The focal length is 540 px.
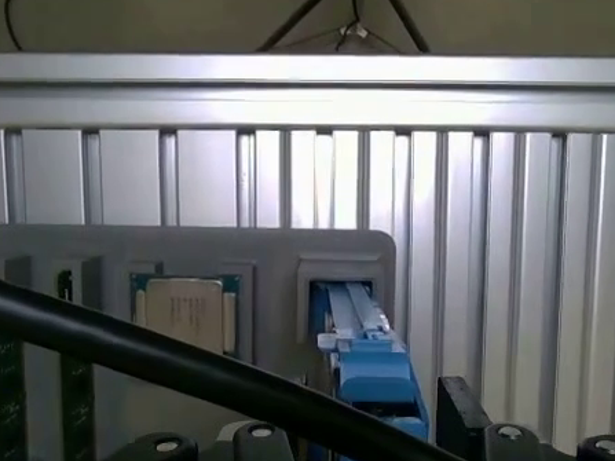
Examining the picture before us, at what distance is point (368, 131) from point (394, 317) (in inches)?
3.78

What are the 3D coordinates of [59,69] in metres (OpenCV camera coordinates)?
(-0.124, -0.081, 0.279)

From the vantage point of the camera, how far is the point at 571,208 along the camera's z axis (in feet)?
0.904

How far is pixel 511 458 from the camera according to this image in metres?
0.096

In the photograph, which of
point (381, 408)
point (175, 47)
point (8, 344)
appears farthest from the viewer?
point (175, 47)

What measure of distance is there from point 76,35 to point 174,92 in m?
0.976

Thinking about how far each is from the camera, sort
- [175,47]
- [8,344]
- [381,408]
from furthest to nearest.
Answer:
[175,47] → [8,344] → [381,408]

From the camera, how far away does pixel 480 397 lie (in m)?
0.281

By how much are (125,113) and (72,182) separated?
4.5 cm

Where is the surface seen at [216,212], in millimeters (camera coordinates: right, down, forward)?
(-46, -9, 280)

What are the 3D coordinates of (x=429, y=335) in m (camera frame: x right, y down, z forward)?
(0.065, 0.055, 0.281)

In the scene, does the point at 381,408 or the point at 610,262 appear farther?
the point at 610,262

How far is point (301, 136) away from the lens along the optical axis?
0.913 ft

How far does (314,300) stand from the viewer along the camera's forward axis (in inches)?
10.02

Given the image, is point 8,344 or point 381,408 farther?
point 8,344

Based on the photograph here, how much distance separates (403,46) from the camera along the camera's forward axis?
99.1 cm

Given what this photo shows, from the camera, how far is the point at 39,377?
0.278m

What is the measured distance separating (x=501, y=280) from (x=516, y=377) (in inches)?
2.11

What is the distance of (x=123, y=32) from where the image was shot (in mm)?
1109

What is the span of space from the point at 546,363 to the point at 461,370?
46 millimetres

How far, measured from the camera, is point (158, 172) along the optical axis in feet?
0.921

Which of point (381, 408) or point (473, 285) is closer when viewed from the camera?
point (381, 408)

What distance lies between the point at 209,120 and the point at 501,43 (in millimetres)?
990
